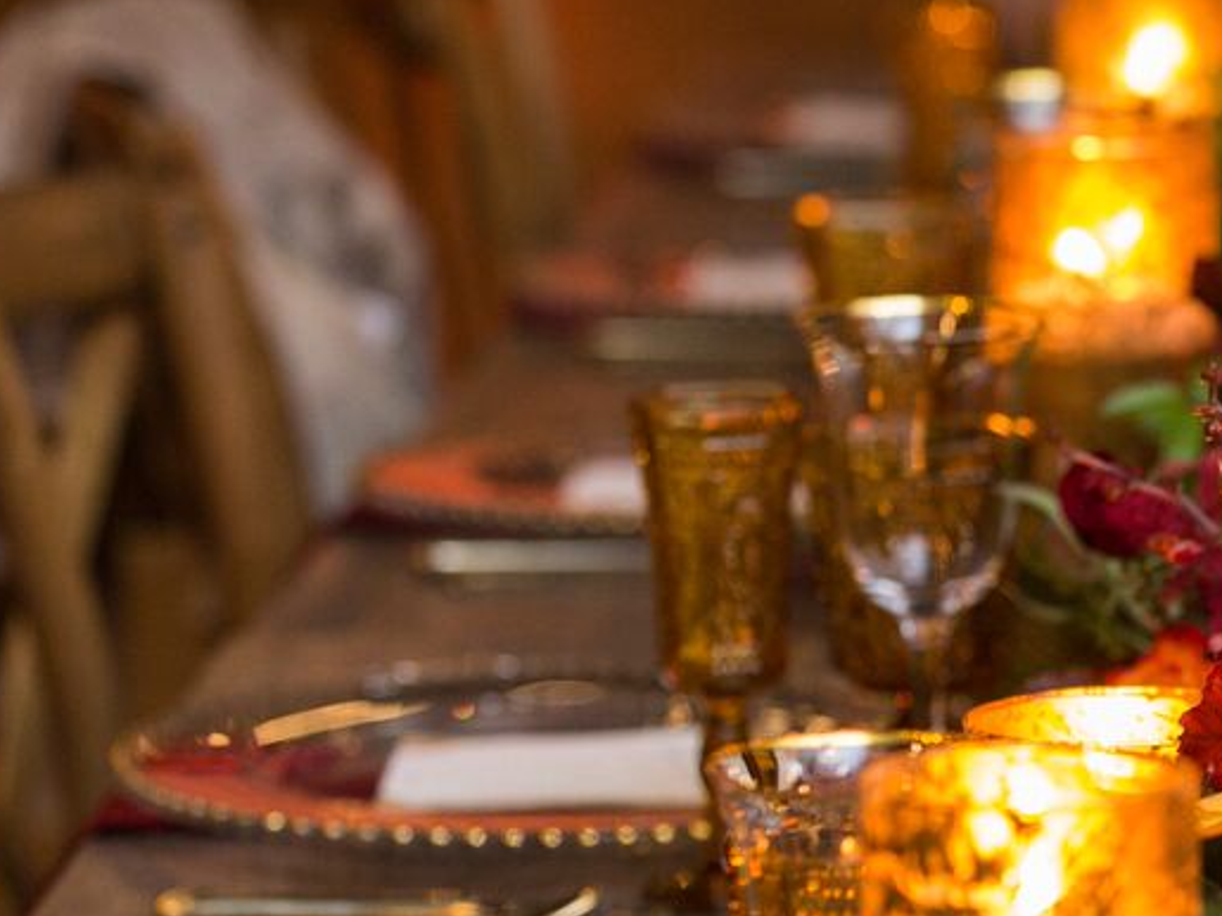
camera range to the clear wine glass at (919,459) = 2.53 m
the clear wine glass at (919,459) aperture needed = 0.08 m
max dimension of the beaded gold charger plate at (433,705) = 0.35 m
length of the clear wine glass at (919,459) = 0.17 m
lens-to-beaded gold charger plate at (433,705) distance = 3.04 m
